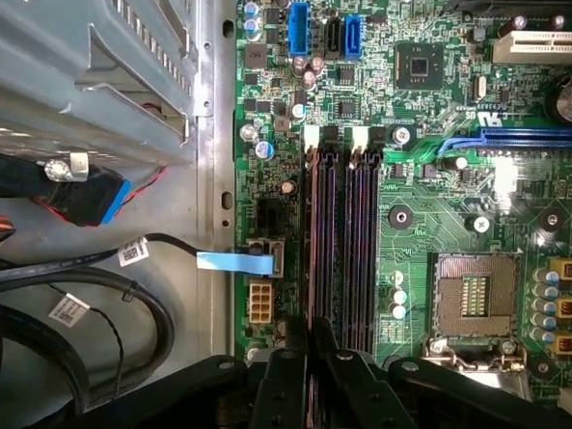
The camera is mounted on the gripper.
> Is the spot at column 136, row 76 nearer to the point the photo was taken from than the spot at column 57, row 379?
yes
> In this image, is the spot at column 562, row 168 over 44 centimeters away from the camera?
no
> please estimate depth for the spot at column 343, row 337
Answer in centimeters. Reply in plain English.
I'd estimate 17.7 centimeters.
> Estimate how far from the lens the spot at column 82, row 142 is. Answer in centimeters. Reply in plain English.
Depth: 10.6 centimeters.
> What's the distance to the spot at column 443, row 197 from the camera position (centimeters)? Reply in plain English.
It's about 18.6 centimeters away.
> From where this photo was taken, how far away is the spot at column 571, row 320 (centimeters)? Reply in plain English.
Approximately 18.8 centimeters.
